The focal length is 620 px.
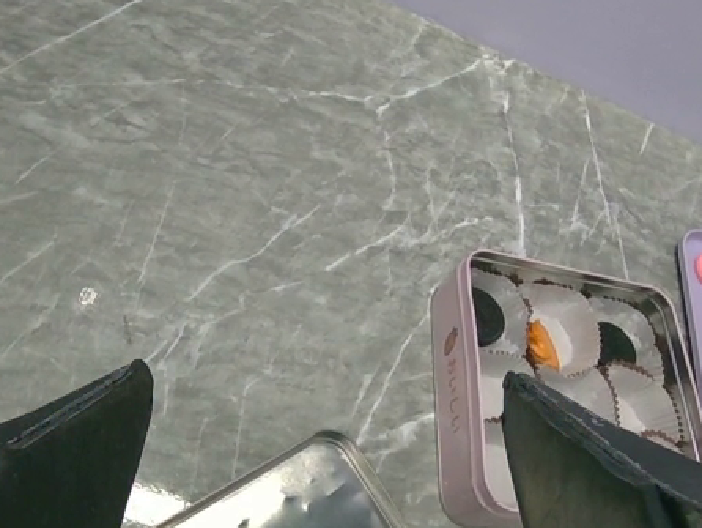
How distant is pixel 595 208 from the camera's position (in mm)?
592

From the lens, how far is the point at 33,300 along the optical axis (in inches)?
14.75

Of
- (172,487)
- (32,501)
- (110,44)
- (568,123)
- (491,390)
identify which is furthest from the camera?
(568,123)

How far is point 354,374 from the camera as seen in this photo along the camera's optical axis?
1.377 feet

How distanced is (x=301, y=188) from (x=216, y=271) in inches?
4.12

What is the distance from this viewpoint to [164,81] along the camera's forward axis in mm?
497

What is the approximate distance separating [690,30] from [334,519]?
1.886 feet

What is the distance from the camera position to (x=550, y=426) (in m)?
0.113

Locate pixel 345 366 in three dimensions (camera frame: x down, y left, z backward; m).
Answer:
(0.071, 0.004, -0.421)

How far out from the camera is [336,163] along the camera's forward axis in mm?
513

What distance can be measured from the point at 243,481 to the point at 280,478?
0.023 m

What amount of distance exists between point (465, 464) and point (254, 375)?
0.474 feet

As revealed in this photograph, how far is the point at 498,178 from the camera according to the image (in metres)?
0.567

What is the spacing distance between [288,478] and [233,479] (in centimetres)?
3.4

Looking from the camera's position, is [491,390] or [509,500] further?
[491,390]

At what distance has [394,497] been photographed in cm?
38.4

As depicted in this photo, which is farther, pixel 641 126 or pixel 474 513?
pixel 641 126

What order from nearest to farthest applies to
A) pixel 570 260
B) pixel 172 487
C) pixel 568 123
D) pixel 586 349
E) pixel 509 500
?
pixel 172 487 → pixel 509 500 → pixel 586 349 → pixel 570 260 → pixel 568 123

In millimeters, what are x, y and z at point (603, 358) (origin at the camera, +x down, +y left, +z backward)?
(72, -191, -461)

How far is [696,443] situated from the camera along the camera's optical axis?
426 millimetres

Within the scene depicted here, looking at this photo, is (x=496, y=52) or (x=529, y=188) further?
(x=496, y=52)

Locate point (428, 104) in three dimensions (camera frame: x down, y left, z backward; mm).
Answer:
(-148, -73, -589)
